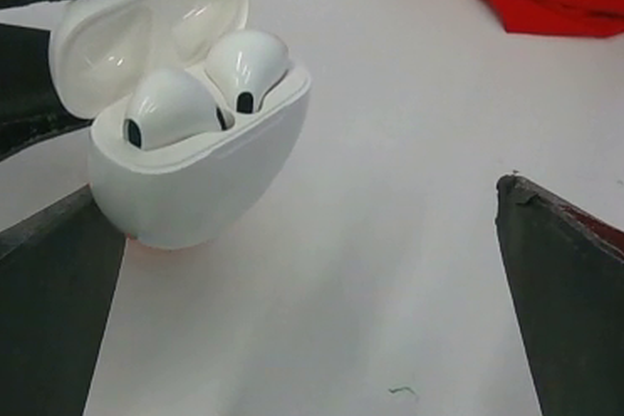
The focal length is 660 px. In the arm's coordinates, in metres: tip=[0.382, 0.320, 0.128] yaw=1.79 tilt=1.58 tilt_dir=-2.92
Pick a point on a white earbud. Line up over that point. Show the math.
White earbud: pixel (245, 66)
Spot straight below the gripper: (256, 360)
Error right in the picture ≈ -0.018 m
Error up in the picture ≈ 0.001 m
Picture right, in the arm's axes = (cos(yaw), sin(yaw)) = (cos(1.79), sin(1.79)) = (-0.217, 0.976)
Picture up, in the arm's axes = (-sin(yaw), cos(yaw)) = (-0.976, -0.217)
Move = error right × picture right + error up × picture up = -0.018 × (-0.217, 0.976) + 0.001 × (-0.976, -0.217) = (0.003, -0.018) m
Target = tip + move = (0.382, 0.320) + (0.003, -0.018) = (0.385, 0.302) m
Distance to move = √(0.003² + (-0.018)²) = 0.018 m
Lined up before moving (within 0.02 m)? 0.018 < 0.02, so yes
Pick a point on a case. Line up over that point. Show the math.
Case: pixel (171, 197)
Spot straight below the gripper: (256, 360)
Error right in the picture ≈ -0.029 m
Error up in the picture ≈ -0.021 m (measured parallel to the ground, though from here the point appears above the landing spot)
Picture right, in the arm's axes = (cos(yaw), sin(yaw)) = (cos(1.79), sin(1.79)) = (-0.217, 0.976)
Picture up, in the arm's axes = (-sin(yaw), cos(yaw)) = (-0.976, -0.217)
Move = error right × picture right + error up × picture up = -0.029 × (-0.217, 0.976) + (-0.021) × (-0.976, -0.217) = (0.027, -0.024) m
Target = tip + move = (0.382, 0.320) + (0.027, -0.024) = (0.409, 0.296) m
Distance to move = √(0.027² + (-0.024)²) = 0.036 m
Lined up before moving (within 0.02 m)? 0.036 ≥ 0.02, so no
